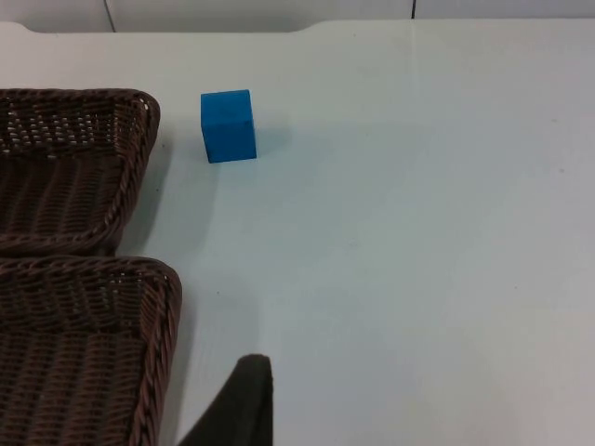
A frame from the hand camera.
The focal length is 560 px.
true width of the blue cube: 49 millimeters
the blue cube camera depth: 548 millimeters
